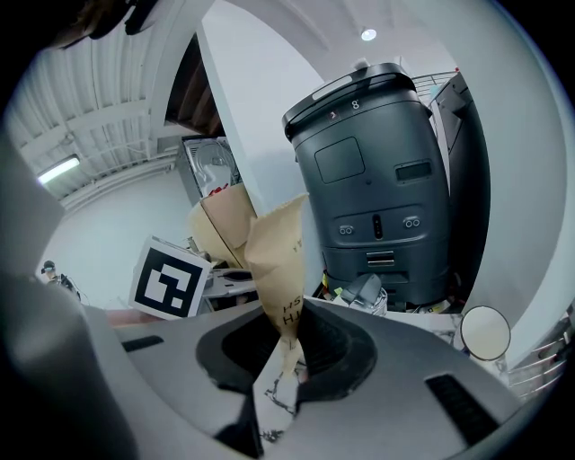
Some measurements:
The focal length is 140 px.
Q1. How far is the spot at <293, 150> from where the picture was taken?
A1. 0.781m

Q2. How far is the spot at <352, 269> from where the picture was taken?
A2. 0.550m

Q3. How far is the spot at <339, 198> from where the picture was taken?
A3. 0.469m

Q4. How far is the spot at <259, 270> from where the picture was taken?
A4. 0.069m

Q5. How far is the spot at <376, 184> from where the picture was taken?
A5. 0.375m

